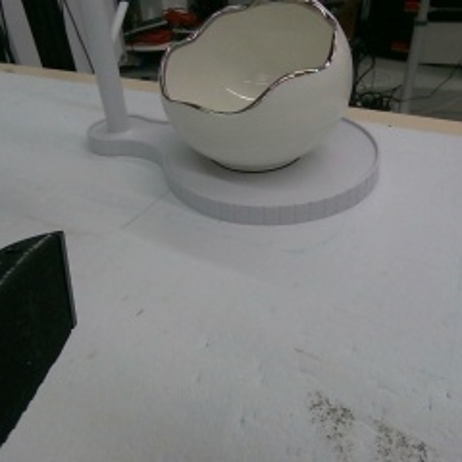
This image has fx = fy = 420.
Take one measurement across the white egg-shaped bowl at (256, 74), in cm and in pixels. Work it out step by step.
Physical size ≈ 12.5 cm
Opposite edges: (162, 92), (351, 81)
Size in the image = sqrt((351 - 162)^2 + (92 - 81)^2) = 189 px
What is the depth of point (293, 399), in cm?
17.8
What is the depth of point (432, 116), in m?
1.87
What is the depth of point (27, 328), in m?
0.07
